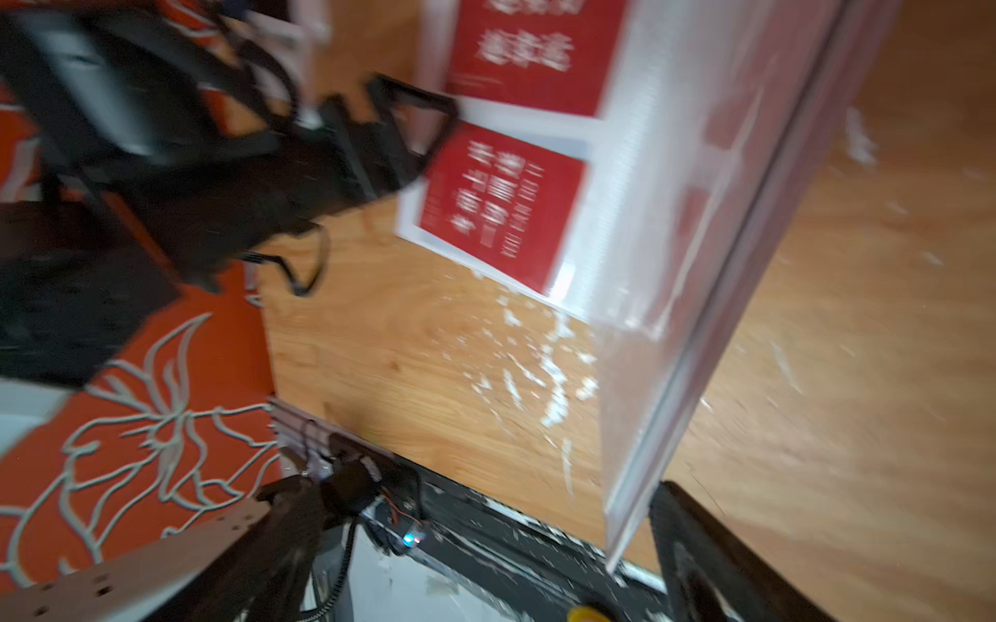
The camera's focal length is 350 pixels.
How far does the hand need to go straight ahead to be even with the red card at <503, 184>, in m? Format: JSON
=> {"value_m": 0.227}
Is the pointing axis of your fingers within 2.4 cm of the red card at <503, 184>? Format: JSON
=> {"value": false}
